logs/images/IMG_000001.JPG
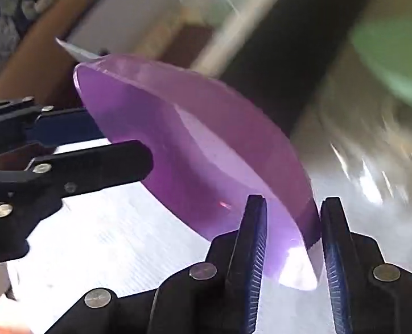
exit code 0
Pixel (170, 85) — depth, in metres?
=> 0.113
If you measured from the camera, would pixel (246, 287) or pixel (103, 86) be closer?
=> pixel (246, 287)
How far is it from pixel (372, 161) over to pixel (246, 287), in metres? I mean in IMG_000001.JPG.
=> 0.217
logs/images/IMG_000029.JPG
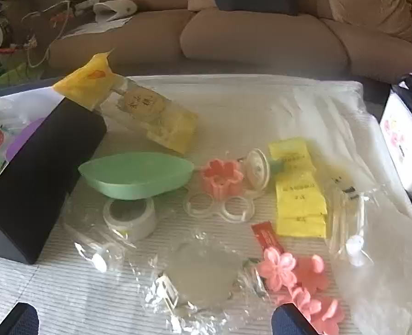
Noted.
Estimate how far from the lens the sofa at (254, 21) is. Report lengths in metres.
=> 1.026
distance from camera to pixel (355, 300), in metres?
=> 0.232
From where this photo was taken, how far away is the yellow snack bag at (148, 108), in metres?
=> 0.405
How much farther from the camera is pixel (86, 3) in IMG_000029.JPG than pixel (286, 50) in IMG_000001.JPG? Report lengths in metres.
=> 1.022
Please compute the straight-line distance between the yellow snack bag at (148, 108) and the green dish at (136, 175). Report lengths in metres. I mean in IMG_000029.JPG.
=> 0.143
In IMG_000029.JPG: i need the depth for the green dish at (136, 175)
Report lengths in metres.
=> 0.299
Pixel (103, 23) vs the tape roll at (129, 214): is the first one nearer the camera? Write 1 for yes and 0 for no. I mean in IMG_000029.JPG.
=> 0
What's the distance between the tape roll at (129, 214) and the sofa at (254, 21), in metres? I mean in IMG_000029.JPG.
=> 1.012
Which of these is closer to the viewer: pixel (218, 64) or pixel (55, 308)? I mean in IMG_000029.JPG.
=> pixel (55, 308)
